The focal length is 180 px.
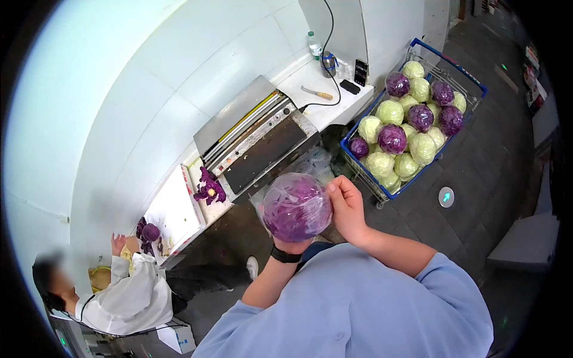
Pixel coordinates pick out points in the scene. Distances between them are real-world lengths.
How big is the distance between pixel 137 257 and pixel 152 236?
40.5 centimetres

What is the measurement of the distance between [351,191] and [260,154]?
520 mm

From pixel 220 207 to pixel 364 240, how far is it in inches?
30.88

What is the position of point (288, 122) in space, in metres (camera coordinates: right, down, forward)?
(0.013, -0.223, 0.770)

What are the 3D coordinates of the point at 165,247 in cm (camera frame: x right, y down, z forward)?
(-77.7, 47.9, 94.3)

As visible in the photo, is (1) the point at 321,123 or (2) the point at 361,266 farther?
(1) the point at 321,123

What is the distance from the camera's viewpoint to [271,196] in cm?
28.9

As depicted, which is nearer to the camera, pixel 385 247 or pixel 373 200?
pixel 385 247

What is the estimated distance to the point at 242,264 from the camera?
155.9 cm

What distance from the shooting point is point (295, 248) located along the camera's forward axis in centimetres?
36.7

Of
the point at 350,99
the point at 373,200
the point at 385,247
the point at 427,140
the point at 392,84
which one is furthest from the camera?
the point at 373,200

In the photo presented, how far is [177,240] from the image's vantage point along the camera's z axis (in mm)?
921

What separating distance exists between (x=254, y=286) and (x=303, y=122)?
2.066 ft

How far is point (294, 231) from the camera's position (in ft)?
0.902

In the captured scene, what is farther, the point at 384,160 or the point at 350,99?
the point at 350,99

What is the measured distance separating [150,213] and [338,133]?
1.584 m

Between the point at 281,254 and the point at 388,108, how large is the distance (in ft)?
2.348

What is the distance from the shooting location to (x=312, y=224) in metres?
0.274

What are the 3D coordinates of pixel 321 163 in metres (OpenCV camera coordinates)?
(0.247, -0.073, 1.230)

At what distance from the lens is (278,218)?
27.9cm

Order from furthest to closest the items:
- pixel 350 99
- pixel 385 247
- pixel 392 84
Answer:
pixel 350 99 > pixel 392 84 > pixel 385 247

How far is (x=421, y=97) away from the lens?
624 millimetres

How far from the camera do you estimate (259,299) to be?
0.354 metres
